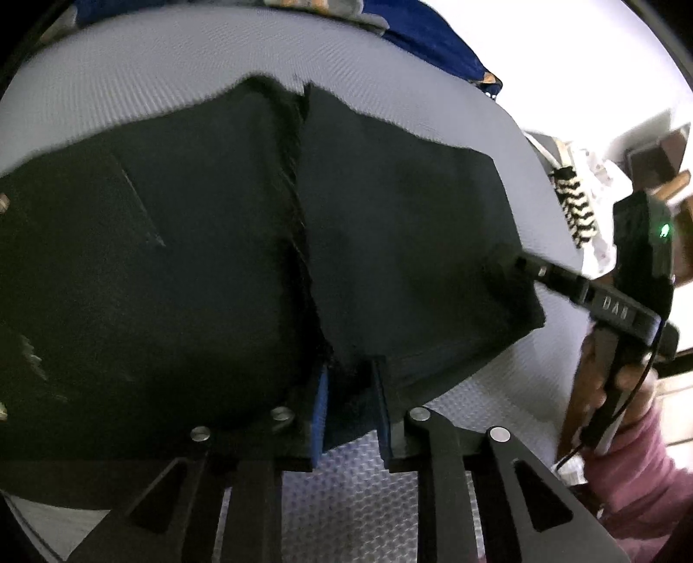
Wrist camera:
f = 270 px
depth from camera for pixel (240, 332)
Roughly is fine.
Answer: 4 inches
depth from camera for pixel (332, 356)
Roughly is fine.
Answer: 5 inches
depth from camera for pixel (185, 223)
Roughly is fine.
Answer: 4 inches
